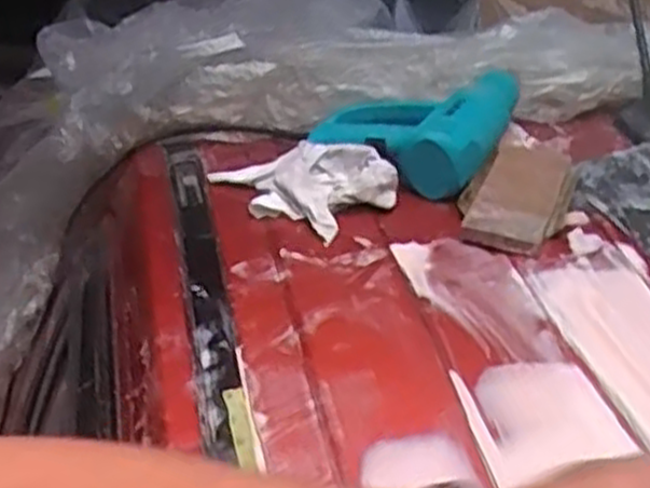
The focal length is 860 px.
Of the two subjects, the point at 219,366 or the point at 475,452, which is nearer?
the point at 475,452

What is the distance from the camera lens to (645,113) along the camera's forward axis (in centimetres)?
103.9

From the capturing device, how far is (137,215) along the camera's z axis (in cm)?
95.2

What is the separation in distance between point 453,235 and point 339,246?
11.6 cm

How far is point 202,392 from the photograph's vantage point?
0.683m

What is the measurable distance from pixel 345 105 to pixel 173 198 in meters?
0.233

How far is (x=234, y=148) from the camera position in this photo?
39.73 inches

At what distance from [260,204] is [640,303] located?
375mm

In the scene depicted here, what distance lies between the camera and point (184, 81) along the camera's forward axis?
1014mm

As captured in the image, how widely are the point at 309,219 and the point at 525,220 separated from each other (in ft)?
0.688

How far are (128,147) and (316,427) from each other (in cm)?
52.8

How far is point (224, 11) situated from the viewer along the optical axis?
1521 millimetres

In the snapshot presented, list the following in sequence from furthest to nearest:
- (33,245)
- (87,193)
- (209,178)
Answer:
1. (33,245)
2. (87,193)
3. (209,178)

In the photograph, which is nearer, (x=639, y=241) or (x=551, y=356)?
(x=551, y=356)

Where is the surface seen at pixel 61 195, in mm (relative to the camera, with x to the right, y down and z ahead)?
(-353, -64, 1144)

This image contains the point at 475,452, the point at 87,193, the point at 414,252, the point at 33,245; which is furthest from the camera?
the point at 33,245

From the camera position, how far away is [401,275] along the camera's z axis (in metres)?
0.793

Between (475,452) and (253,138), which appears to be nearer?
(475,452)

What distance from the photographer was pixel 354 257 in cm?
80.9

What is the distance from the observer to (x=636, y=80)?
3.557 feet

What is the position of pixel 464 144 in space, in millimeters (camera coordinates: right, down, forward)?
(141, -101, 871)

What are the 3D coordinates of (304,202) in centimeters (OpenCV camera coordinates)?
(-2.1, -4.2, 85.8)

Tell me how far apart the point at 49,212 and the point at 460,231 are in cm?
61.0
